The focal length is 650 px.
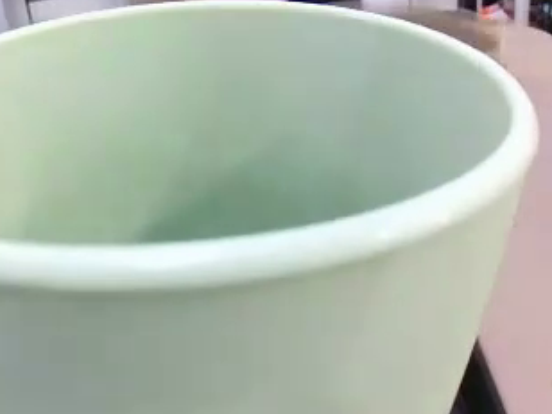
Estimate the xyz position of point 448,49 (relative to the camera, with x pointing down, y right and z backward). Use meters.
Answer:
(-0.023, 0.026, -0.093)

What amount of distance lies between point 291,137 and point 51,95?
4.2 centimetres

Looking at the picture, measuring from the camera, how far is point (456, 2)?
149.52 inches

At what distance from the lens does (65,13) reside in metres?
3.86

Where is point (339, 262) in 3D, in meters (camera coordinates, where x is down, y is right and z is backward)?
(0.004, 0.005, -0.050)

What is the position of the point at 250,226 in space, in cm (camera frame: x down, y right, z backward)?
(0.4, -0.5, -12.4)

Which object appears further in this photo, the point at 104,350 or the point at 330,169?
the point at 330,169

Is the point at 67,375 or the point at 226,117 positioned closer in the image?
the point at 67,375

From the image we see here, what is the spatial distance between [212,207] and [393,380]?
67mm

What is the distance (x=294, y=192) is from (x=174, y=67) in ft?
0.10

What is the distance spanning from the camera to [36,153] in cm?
10.5

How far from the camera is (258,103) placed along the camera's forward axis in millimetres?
115

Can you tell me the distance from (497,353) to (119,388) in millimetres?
295

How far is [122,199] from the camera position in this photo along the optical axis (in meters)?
0.12

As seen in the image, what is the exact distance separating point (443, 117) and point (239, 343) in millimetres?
57

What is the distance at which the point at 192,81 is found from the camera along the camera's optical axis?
114 mm

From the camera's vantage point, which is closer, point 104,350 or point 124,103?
point 104,350

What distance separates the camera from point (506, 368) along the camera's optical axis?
0.30 meters

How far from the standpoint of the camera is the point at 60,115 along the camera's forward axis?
106 millimetres

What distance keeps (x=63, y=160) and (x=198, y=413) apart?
68mm

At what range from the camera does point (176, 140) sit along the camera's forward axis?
0.12 meters
